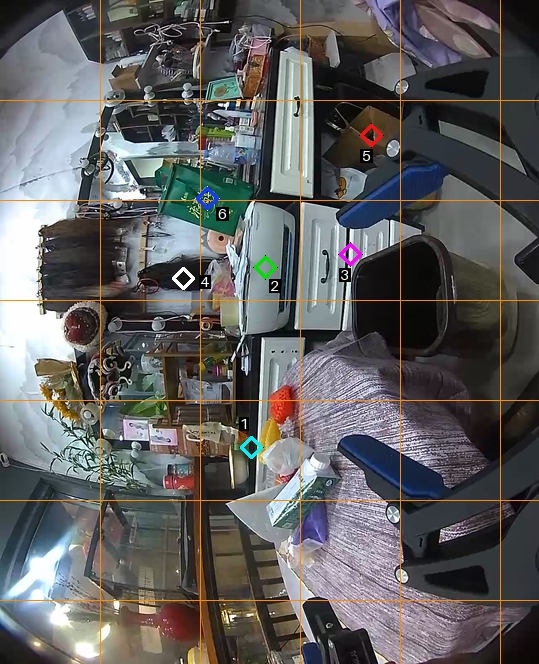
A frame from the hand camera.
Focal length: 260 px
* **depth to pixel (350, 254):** 81.2 cm.
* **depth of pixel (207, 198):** 76.7 cm.
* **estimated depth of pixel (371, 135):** 79.8 cm.
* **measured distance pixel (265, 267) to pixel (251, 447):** 66.4 cm.
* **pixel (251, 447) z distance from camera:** 91.4 cm.
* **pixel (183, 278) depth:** 105.4 cm.
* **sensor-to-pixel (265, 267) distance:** 73.8 cm.
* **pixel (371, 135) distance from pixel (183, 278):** 106.0 cm.
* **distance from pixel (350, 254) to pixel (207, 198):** 52.3 cm.
